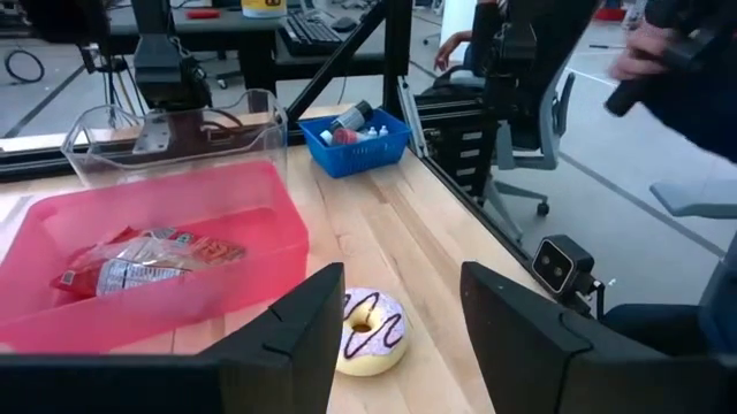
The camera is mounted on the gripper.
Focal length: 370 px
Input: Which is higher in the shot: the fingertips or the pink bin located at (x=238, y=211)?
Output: the pink bin located at (x=238, y=211)
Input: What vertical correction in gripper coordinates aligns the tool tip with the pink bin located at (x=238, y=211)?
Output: 10.9 cm down
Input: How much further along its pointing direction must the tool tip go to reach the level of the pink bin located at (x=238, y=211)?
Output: 35.3 cm
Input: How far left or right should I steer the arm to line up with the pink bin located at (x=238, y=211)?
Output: 18.2 cm to the left
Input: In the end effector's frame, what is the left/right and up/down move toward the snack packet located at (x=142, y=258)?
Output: 23.4 cm to the left and 11.1 cm down
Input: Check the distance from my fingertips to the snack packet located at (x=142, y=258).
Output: 34.3 cm
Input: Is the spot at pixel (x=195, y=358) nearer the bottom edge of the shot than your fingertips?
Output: yes
